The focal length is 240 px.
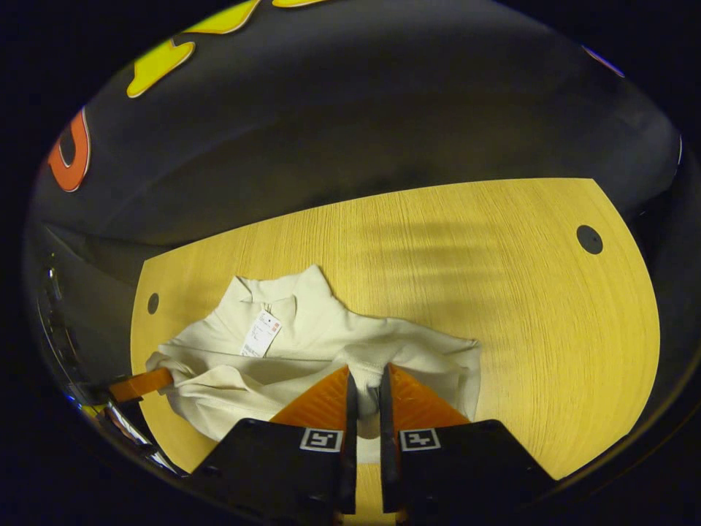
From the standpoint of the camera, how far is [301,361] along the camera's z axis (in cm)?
27.1

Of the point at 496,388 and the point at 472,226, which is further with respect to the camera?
the point at 472,226

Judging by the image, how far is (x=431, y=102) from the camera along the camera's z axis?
173mm

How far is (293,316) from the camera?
30.7 cm

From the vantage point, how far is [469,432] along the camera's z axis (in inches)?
2.17

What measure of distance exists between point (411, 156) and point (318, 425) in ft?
1.031

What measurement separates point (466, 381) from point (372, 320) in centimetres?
14.0

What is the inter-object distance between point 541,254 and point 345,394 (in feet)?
1.078

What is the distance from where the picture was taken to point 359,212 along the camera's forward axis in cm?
37.6

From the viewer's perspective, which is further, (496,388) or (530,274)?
(530,274)

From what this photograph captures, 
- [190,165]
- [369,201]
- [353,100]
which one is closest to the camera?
[353,100]

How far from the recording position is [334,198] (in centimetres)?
36.0

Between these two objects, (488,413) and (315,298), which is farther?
(315,298)

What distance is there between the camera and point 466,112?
0.179 meters

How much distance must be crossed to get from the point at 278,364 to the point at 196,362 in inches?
7.12

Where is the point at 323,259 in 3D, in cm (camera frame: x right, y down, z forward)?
(-4.1, -0.6, 35.0)

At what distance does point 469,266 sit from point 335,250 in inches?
7.66

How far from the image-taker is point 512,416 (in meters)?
0.170

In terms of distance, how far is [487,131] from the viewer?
20.6 cm

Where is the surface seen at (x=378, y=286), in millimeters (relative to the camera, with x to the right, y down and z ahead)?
(37, 34, 305)

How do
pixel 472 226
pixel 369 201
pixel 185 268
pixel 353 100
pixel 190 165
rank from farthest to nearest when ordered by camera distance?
pixel 185 268 > pixel 369 201 > pixel 472 226 > pixel 190 165 > pixel 353 100

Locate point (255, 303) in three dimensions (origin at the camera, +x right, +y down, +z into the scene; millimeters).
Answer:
(-145, 68, 332)

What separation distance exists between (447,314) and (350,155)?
0.251 metres
